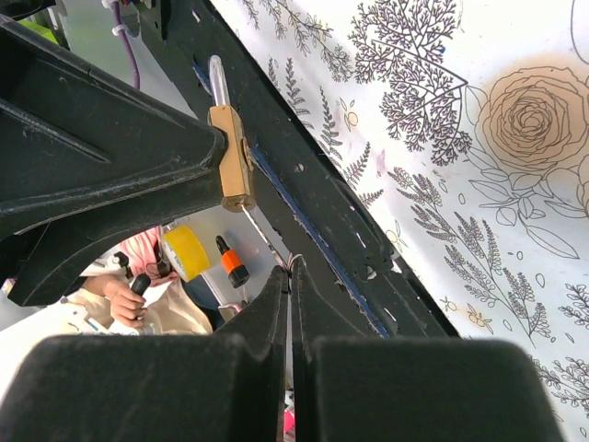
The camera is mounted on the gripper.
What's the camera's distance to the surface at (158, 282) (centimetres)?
about 99.8 cm
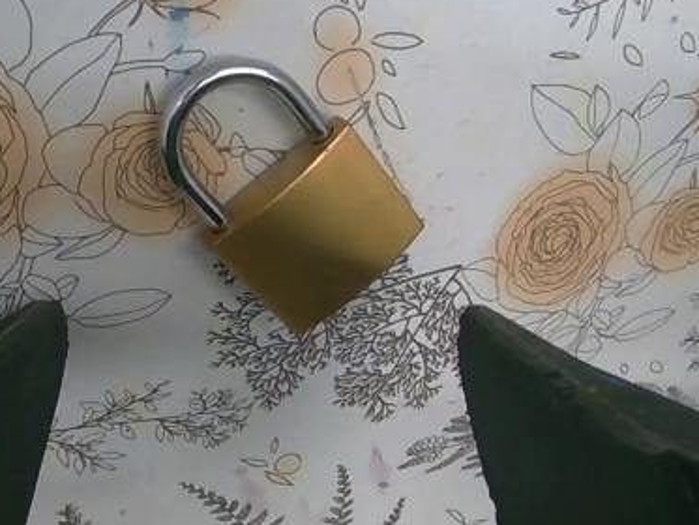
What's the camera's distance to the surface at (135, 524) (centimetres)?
about 18.2 cm
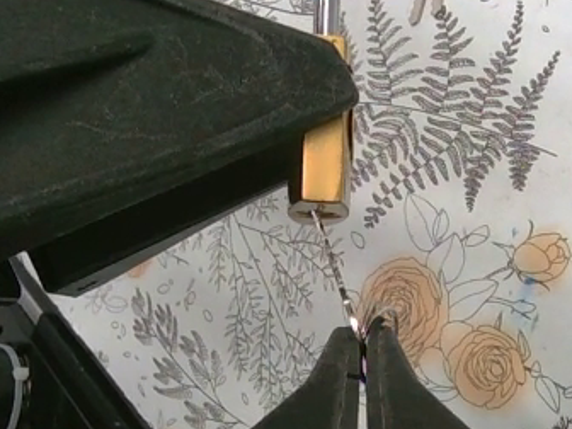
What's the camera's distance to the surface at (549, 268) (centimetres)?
about 20.2 cm
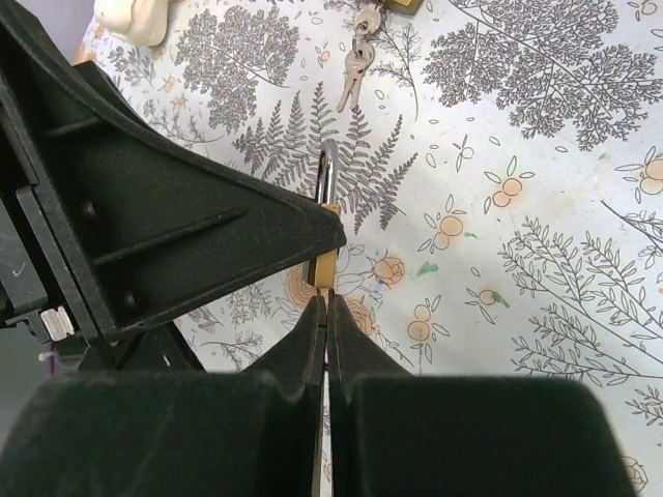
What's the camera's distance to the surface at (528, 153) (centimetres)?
about 20.8 cm
